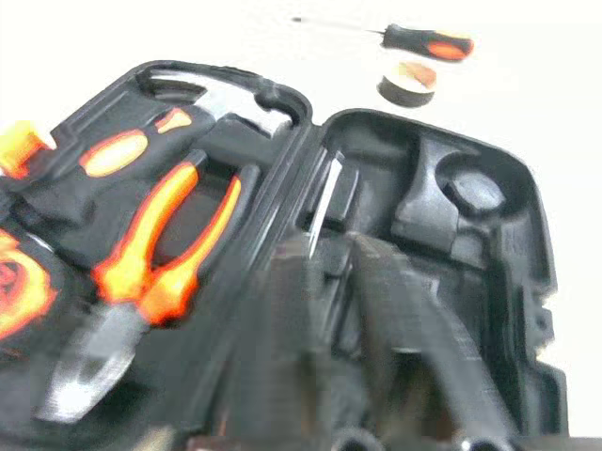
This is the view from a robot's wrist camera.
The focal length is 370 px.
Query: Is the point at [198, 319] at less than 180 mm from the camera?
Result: Yes.
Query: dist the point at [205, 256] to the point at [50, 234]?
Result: 74 mm.
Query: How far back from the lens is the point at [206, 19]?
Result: 332 mm.
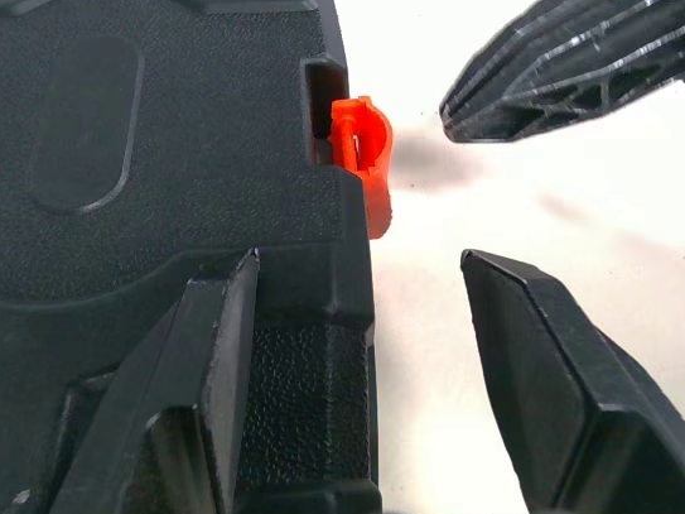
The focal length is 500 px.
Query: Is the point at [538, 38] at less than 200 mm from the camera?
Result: Yes.
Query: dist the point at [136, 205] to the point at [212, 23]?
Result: 59 mm.
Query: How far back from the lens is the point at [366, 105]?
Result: 124 mm.
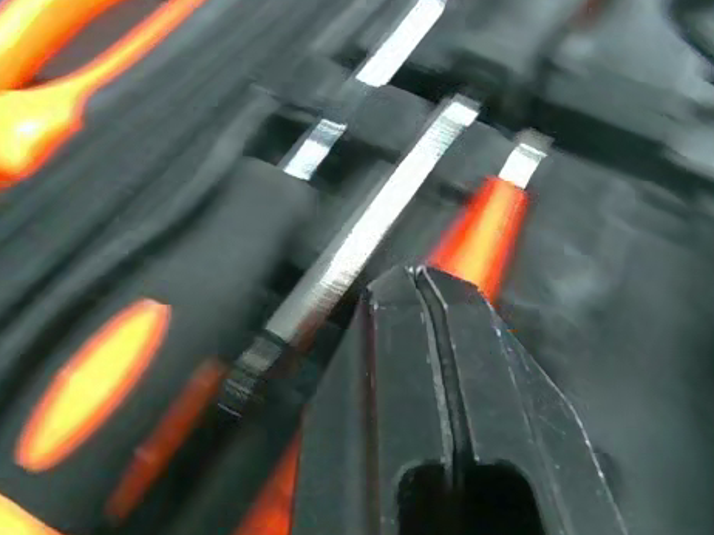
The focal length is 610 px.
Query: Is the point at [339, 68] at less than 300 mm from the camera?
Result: Yes.
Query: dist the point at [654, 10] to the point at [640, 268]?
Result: 78 mm.
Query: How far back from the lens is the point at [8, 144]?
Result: 118 mm.
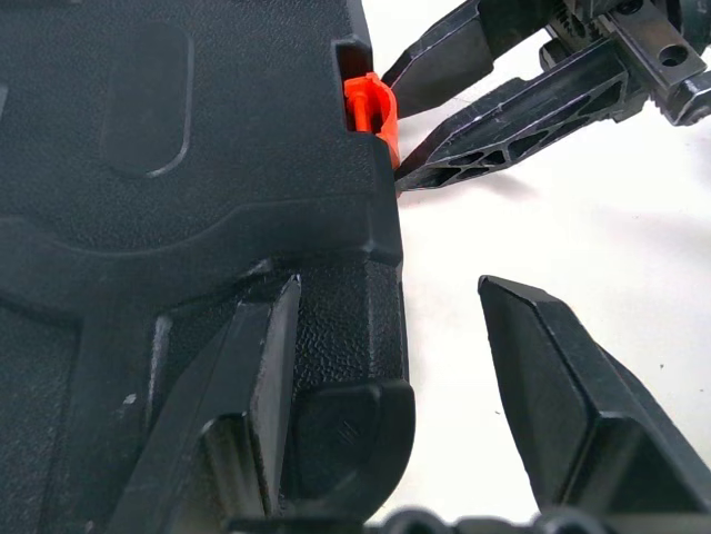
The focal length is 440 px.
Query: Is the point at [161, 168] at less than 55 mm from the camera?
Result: No.
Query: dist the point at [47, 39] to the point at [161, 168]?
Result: 72 mm.
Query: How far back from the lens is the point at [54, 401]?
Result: 97 mm.
